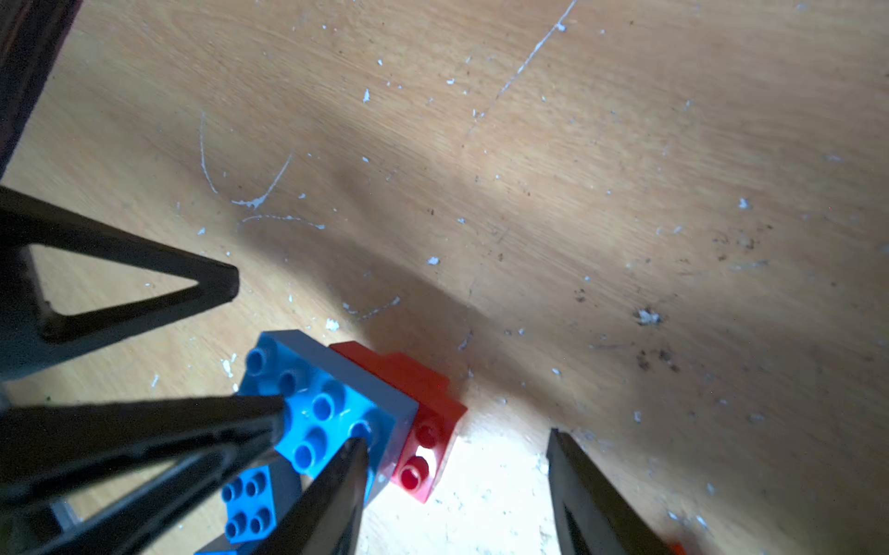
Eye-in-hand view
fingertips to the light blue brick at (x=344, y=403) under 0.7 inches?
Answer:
No
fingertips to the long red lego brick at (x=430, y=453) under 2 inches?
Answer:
Yes
